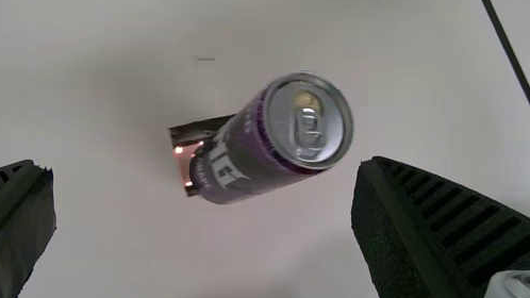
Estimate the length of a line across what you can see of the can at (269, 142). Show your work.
Physical span ~ 5.2 cm
Edge pixels: (242, 111), (302, 179)
Apparent span = sqrt((302 - 242)**2 + (179 - 111)**2) = 91 px
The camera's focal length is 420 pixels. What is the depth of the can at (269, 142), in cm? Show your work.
Depth = focal length * physical span / apparent span = 420 * 5.2 / 91 = 24.0 cm
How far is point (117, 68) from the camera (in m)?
0.352
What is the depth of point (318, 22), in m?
0.438
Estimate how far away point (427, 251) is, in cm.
8.1
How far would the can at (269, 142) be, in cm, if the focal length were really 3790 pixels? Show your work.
Depth = focal length * physical span / apparent span = 3790 * 5.2 / 91 = 216.6 cm
